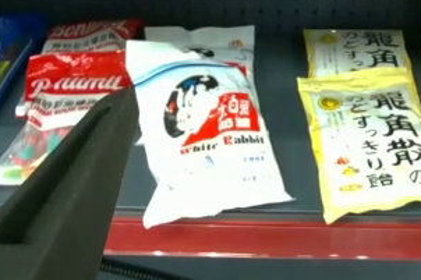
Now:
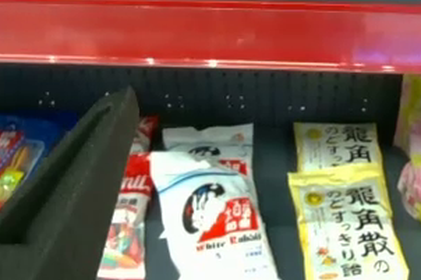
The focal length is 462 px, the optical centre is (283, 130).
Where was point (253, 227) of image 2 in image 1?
[253, 128]
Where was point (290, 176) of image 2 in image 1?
[300, 81]
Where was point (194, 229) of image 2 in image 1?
[178, 131]
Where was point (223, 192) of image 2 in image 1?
[216, 86]
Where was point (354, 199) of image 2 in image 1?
[381, 104]
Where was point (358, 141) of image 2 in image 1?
[383, 45]
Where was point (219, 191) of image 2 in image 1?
[211, 84]
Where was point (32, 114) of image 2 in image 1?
out of view
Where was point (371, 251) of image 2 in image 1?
[404, 160]
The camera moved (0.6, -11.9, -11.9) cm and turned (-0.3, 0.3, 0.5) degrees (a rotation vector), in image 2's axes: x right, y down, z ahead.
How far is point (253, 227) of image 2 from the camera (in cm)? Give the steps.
Match in image 1: (253, 128)
Lens distortion: small
Without the rotation = (253, 128) rotated by (0.3, -0.3, -0.5) degrees = (251, 126)
Parallax in y = 126 - 227 = -101 px
Pixels from centre = 126 - 130 = -4 px
Depth = (focal length * move down - pixels from centre * move ahead) / parallax = (462 * (-11.9) - (-4) * (-11.9)) / (-101) = (-5497.8 - 47.6) / (-101) = -5545.4 / (-101) = 54.9 cm
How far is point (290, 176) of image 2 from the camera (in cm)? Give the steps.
Match in image 1: (300, 81)
Lens distortion: small
Without the rotation = (300, 81) rotated by (0.3, -0.3, -0.5) degrees = (297, 78)
Parallax in y = 78 - 176 = -98 px
Pixels from centre = 78 - 130 = -52 px
Depth = (focal length * move down - pixels from centre * move ahead) / parallax = (462 * (-11.9) - (-52) * (-11.9)) / (-98) = (-5497.8 - 618.8) / (-98) = -6116.6 / (-98) = 62.4 cm
